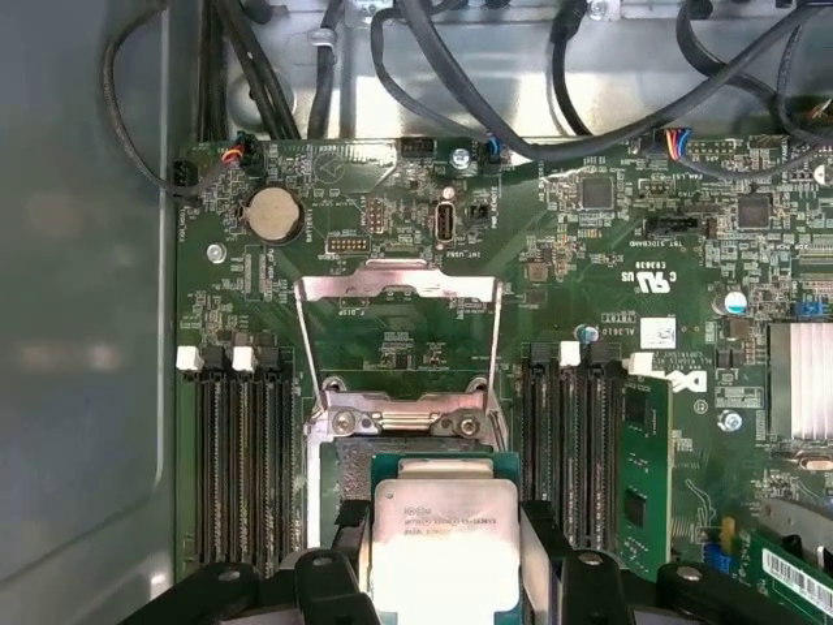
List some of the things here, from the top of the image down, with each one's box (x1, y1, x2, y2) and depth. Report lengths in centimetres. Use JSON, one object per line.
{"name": "black cable", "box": [400, 0, 820, 161], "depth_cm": 14.8}
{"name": "black cable", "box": [307, 0, 344, 139], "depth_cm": 21.4}
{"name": "black cable", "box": [549, 0, 592, 135], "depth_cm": 20.1}
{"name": "black cable", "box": [216, 0, 301, 139], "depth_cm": 20.7}
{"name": "black cable", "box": [676, 0, 778, 122], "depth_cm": 18.1}
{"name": "black cable", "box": [215, 0, 285, 139], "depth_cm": 21.0}
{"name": "black cable", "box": [776, 26, 833, 146], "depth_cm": 17.8}
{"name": "green expansion card", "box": [177, 139, 833, 578], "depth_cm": 19.3}
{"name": "black cable", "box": [678, 146, 821, 181], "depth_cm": 17.8}
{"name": "metal CPU socket bracket", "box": [294, 259, 509, 547], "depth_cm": 18.9}
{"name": "silver heat sink", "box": [769, 323, 833, 441], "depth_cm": 18.3}
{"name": "black memory slot", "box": [275, 350, 295, 559], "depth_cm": 19.7}
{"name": "black memory slot", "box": [574, 363, 594, 548], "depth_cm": 19.0}
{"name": "black memory slot", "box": [551, 368, 582, 546], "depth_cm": 19.1}
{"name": "black memory slot", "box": [212, 380, 234, 561], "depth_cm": 19.6}

